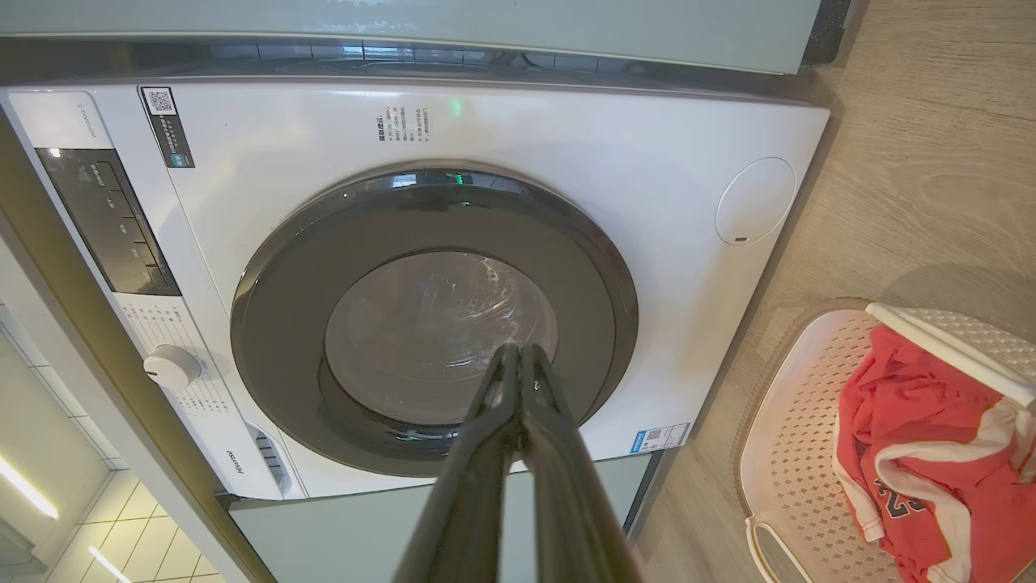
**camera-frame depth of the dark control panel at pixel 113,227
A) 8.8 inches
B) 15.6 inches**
B

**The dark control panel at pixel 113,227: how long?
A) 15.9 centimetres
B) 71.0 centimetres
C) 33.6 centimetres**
A

